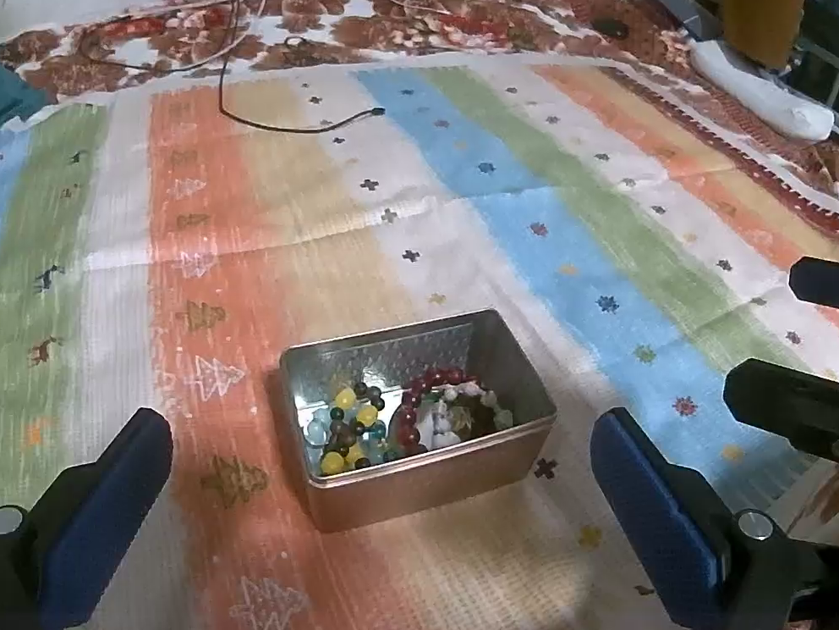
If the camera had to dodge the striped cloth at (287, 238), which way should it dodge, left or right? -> right
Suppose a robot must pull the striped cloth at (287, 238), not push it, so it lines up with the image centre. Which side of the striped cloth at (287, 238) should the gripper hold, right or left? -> right
